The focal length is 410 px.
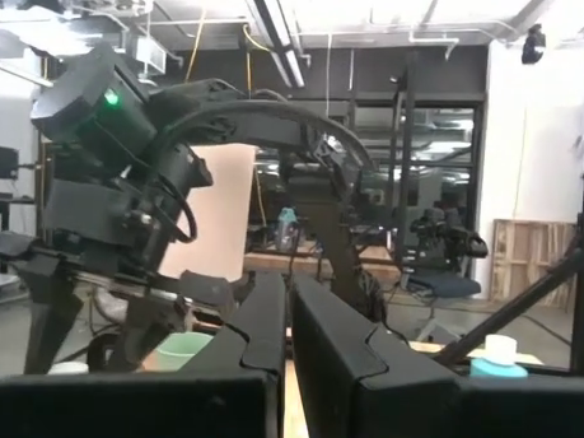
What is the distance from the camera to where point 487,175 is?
4.909 metres

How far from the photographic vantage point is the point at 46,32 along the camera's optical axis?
439.6 centimetres

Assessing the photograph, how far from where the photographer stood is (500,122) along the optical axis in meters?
4.833

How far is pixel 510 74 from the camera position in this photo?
4783 millimetres

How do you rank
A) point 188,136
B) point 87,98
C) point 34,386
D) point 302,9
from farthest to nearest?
point 302,9
point 188,136
point 87,98
point 34,386

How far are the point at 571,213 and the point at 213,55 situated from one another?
14.832ft

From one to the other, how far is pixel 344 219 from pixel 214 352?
560mm

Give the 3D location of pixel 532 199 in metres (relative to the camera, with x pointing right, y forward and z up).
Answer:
(2.678, 4.811, 0.220)

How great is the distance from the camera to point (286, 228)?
240.4cm

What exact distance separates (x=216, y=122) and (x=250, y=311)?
30.0 cm

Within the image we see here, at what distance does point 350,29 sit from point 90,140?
490.3cm

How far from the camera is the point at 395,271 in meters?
2.071

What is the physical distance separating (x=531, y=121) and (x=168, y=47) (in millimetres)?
4334

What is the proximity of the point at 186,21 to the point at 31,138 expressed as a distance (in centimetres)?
239.1

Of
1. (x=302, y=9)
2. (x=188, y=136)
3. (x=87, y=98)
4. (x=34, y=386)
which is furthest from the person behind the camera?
(x=302, y=9)

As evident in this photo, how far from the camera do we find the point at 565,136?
15.388 feet

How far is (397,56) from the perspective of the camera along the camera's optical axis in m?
4.927

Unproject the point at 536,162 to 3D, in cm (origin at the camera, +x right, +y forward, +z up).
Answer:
(269.7, 477.1, 62.8)

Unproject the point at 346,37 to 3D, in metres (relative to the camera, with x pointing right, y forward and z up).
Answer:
(0.618, 4.798, 2.086)

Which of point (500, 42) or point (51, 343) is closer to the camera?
point (51, 343)

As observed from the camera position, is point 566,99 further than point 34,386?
Yes

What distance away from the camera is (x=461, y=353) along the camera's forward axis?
2.403 feet
